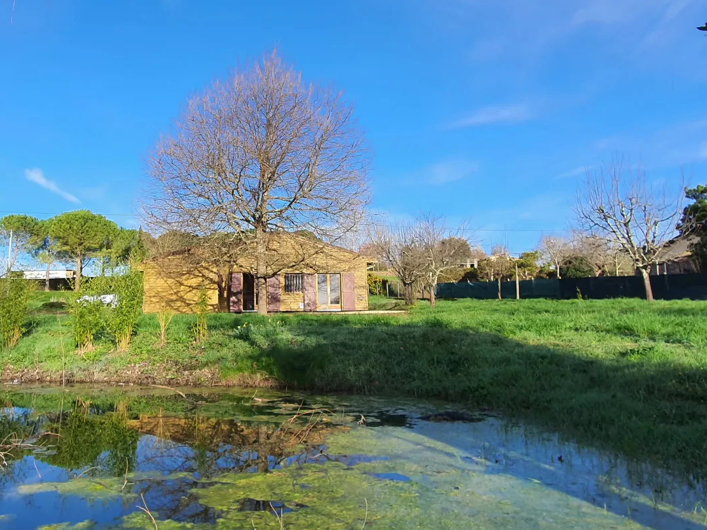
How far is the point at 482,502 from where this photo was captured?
16.6ft

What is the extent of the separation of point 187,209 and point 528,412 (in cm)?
1421

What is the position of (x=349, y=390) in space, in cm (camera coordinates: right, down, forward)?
(-13, 227, 1114)

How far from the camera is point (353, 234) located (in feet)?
69.8

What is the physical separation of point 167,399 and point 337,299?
53.3ft

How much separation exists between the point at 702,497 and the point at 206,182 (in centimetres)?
1688

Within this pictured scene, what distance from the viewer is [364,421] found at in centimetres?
853

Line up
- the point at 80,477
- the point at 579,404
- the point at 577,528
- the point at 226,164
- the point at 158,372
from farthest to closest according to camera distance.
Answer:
the point at 226,164
the point at 158,372
the point at 579,404
the point at 80,477
the point at 577,528

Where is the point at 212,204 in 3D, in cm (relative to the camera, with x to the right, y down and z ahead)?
(-481, -205, 1980)

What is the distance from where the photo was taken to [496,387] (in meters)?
9.83

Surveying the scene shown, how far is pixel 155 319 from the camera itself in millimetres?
18329

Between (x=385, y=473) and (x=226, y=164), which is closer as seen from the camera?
(x=385, y=473)

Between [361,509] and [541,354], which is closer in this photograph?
[361,509]

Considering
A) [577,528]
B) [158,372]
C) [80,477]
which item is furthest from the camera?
[158,372]

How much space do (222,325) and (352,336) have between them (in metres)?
4.59

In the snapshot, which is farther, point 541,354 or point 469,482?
point 541,354

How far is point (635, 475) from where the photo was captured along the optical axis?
5.82 metres

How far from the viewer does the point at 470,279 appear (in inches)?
1766

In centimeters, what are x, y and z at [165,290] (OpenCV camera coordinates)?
(-796, 106, 2451)

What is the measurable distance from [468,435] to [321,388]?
13.9ft

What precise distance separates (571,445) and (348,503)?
3151 mm

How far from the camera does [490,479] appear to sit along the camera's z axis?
227 inches

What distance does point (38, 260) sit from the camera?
25523 mm
